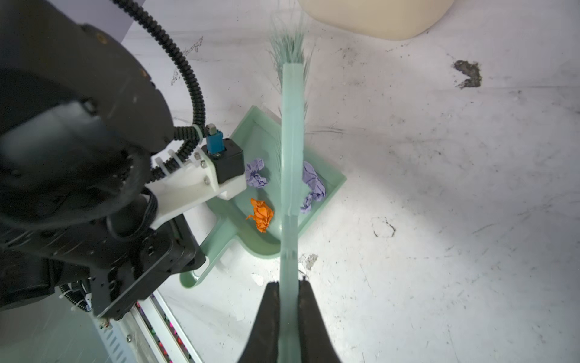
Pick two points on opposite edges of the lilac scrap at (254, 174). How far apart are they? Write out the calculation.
Physical size ≈ 3.5 cm
Edges: (252, 161), (258, 188)
Apparent size = √((258 − 252)² + (188 − 161)²) = 28 px
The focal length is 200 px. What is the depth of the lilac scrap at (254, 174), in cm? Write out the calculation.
Distance = focal length × physical size / apparent size = 200 × 3.5 / 28 = 25.0 cm
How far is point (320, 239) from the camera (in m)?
0.231
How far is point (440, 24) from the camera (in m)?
0.219
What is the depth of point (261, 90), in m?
0.280
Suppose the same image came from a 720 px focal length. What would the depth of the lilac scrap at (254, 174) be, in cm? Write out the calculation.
Distance = focal length × physical size / apparent size = 720 × 3.5 / 28 = 90.0 cm
